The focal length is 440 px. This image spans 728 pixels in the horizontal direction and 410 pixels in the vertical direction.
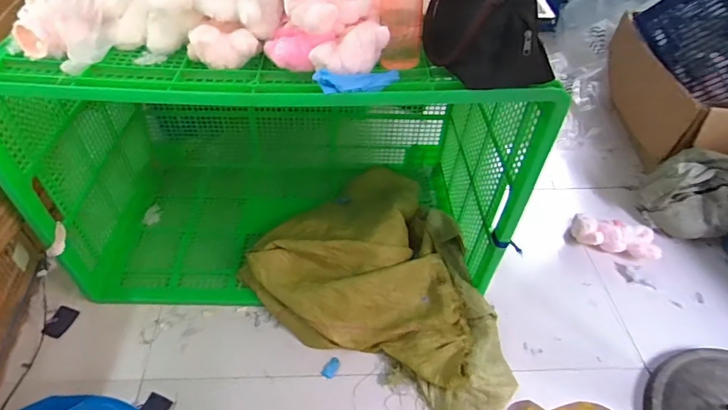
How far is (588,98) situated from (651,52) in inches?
9.90

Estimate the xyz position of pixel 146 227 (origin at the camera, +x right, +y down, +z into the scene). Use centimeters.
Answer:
(-66.5, 6.8, 131.1)

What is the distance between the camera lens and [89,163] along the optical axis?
43.82 inches

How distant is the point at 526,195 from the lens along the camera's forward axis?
3.035 feet

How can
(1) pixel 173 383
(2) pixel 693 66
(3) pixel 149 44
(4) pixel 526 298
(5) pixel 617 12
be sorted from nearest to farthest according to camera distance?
1. (3) pixel 149 44
2. (1) pixel 173 383
3. (4) pixel 526 298
4. (2) pixel 693 66
5. (5) pixel 617 12

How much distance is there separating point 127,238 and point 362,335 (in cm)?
75.2

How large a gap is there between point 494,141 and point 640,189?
0.797 meters

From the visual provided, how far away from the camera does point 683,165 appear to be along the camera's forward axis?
4.561 ft

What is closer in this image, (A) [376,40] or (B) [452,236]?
(A) [376,40]

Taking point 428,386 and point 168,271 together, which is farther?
point 168,271

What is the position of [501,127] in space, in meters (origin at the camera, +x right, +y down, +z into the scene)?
(0.298, -0.169, 0.990)

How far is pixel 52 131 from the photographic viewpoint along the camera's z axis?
95.6 cm

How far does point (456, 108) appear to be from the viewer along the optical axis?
4.361 feet

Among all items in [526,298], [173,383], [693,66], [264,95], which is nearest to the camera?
[264,95]

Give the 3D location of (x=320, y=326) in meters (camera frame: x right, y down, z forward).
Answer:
(-0.109, 0.299, 1.092)

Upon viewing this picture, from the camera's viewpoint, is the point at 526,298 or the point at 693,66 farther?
the point at 693,66

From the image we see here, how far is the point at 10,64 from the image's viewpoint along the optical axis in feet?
2.411

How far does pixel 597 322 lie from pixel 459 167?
557 millimetres

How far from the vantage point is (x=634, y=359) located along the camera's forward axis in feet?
3.860

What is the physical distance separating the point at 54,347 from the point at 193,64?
819mm

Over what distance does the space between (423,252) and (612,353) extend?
54.4cm

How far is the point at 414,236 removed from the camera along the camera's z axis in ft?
4.011

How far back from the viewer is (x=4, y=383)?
994 millimetres
